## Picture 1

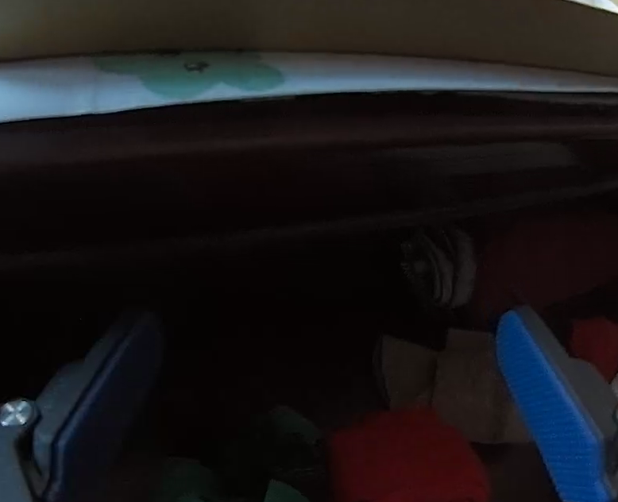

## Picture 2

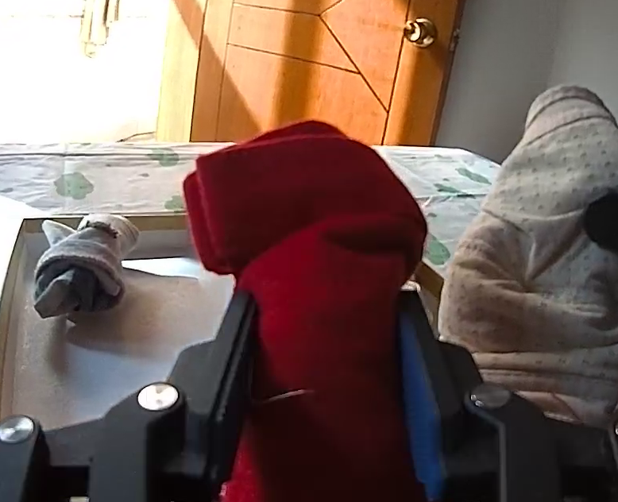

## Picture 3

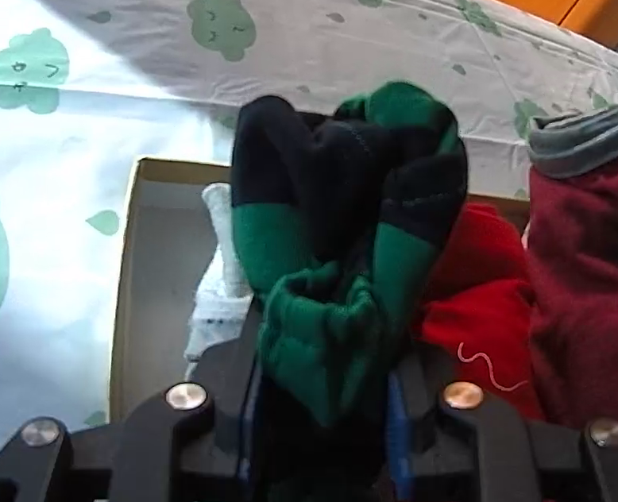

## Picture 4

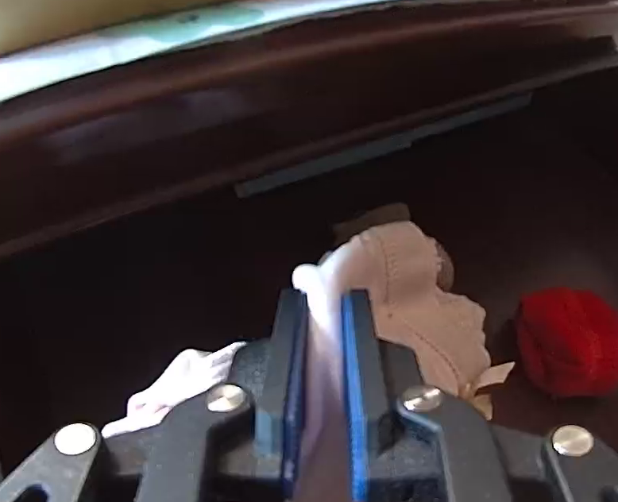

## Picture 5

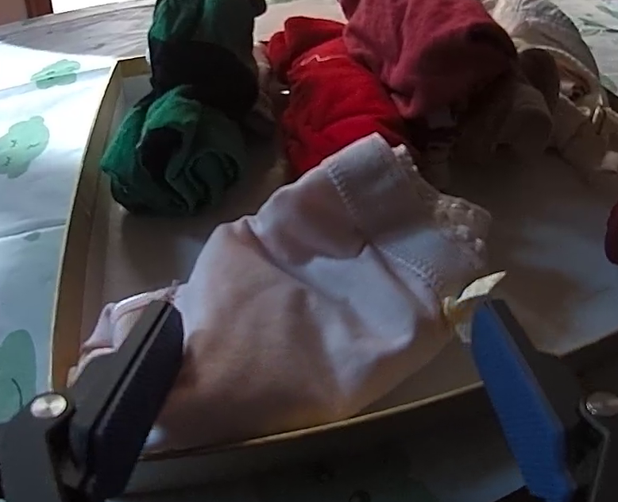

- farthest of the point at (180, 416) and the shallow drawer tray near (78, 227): the shallow drawer tray near (78, 227)
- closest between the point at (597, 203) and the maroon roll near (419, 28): the maroon roll near (419, 28)
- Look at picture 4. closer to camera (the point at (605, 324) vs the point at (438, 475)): the point at (438, 475)
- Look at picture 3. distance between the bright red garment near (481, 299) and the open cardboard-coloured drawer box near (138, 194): 123 mm
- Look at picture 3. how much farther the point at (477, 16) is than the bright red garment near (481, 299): 218 mm
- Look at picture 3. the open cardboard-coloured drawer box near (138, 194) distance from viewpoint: 162 mm
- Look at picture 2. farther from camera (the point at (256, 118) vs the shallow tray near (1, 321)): the point at (256, 118)
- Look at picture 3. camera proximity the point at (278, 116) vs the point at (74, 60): the point at (278, 116)
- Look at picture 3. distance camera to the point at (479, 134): 279 mm
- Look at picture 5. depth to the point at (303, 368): 117 mm
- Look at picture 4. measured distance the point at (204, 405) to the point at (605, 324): 220 mm
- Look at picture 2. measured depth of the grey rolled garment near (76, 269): 249 mm
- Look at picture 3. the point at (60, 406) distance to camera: 132 mm
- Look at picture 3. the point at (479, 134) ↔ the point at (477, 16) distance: 170 mm
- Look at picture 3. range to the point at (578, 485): 65 mm
